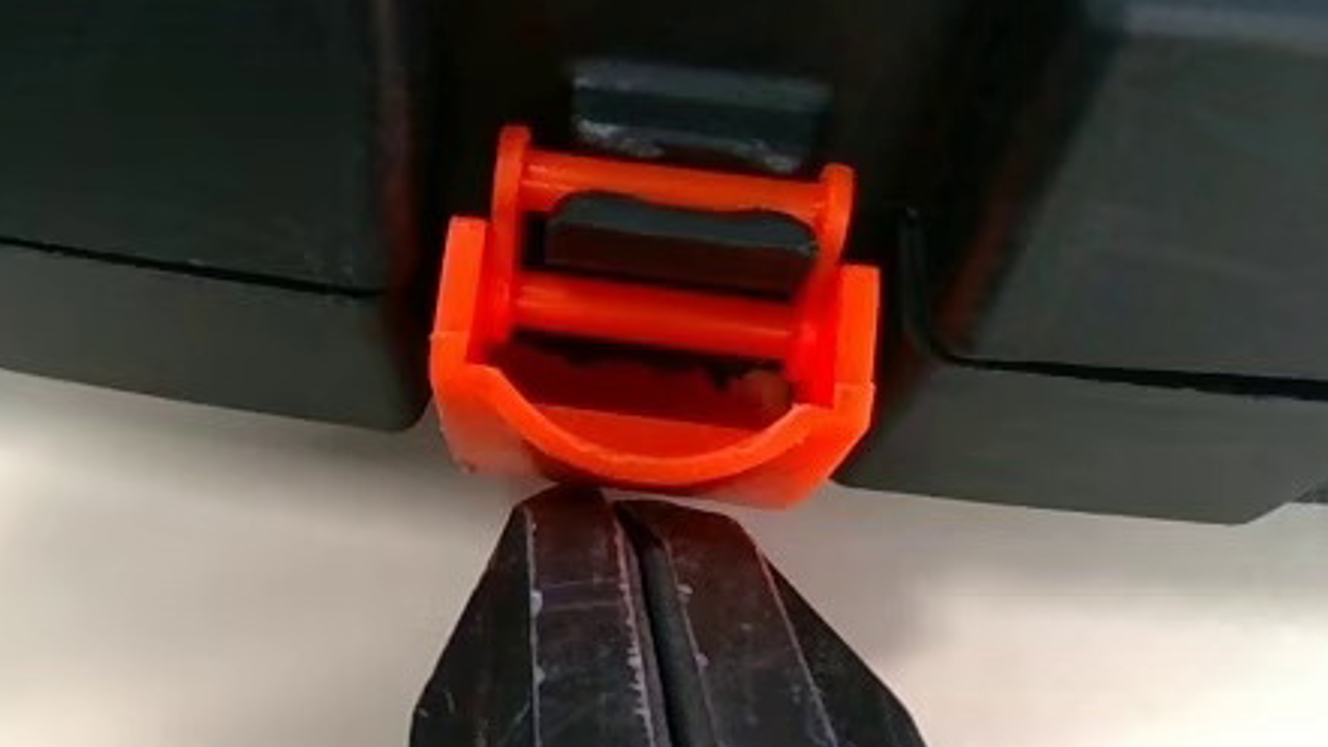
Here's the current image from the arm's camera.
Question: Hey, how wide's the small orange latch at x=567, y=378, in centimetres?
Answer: 2.7 cm.

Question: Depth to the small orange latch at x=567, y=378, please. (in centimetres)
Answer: 8.3 cm.

